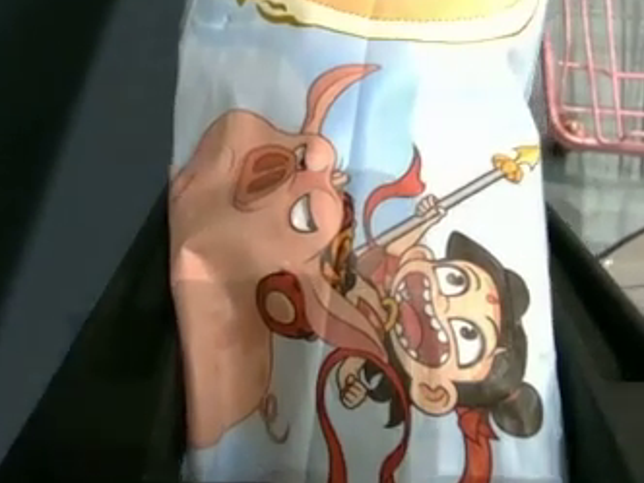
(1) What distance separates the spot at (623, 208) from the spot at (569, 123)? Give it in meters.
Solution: I get 0.182m.
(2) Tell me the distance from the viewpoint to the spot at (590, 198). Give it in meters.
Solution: 1.156m, roughly.
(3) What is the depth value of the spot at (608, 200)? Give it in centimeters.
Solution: Around 115.6cm.
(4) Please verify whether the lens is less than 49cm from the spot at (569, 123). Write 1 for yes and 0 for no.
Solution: 0
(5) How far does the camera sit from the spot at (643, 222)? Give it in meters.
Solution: Around 1.142m.
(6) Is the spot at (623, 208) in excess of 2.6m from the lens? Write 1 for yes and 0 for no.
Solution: 0
